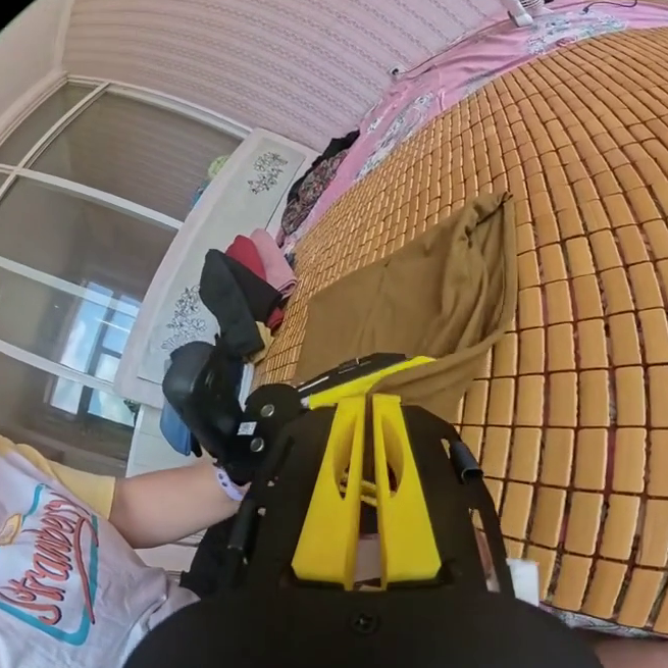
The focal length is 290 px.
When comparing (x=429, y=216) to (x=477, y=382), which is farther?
(x=429, y=216)

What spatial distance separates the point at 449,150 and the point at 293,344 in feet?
1.631

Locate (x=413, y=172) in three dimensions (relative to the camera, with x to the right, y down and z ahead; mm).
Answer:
(146, -322, 512)

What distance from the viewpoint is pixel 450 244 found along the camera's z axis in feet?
0.976

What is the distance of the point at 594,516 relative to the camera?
9.5cm

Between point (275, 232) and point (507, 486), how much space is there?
64.68 inches

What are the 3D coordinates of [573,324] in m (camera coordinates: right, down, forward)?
(0.170, -0.015, 0.162)

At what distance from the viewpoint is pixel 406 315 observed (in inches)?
13.19

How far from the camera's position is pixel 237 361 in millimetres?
853

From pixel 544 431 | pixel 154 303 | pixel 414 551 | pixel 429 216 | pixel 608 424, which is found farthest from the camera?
pixel 154 303

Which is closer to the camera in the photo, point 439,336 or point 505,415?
point 505,415

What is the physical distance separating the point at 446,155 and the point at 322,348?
405 millimetres

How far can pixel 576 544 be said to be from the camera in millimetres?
94

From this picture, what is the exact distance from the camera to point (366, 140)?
3.411ft

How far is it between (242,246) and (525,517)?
939 millimetres

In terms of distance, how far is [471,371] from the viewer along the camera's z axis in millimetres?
215

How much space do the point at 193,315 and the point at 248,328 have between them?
0.666 m

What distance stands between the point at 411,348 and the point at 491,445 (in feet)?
0.470

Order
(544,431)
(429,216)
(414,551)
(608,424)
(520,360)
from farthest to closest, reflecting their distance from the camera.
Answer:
(429,216), (520,360), (544,431), (608,424), (414,551)

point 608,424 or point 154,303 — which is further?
point 154,303

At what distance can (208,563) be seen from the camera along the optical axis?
0.344 m

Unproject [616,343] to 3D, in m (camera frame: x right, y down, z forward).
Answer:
(0.181, -0.005, 0.129)

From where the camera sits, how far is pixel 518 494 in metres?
0.141
